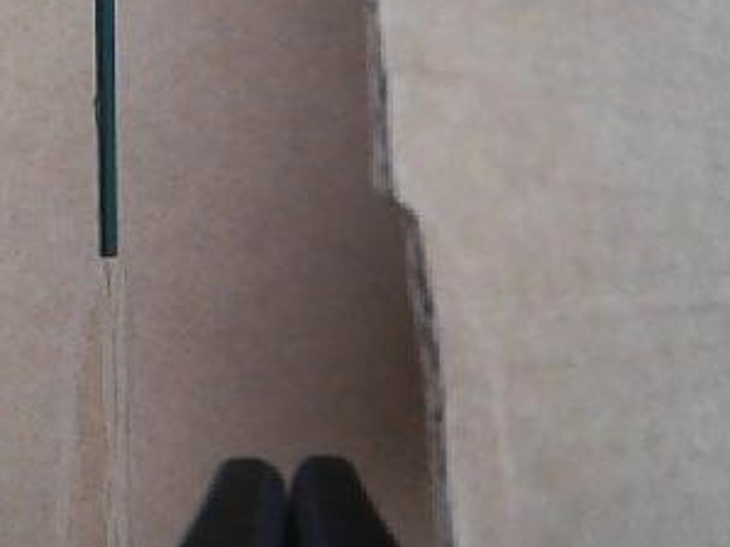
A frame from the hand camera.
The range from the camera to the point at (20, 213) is 19.6 centimeters.
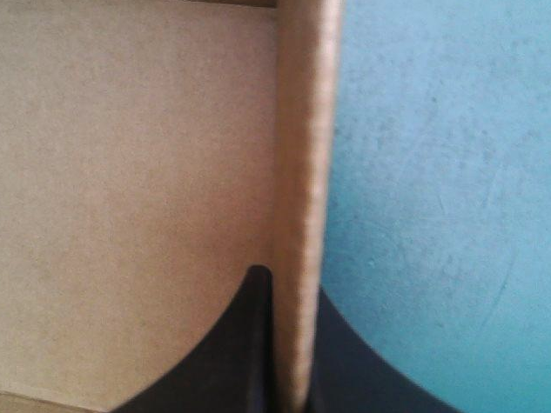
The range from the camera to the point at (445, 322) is 22.7 centimeters.
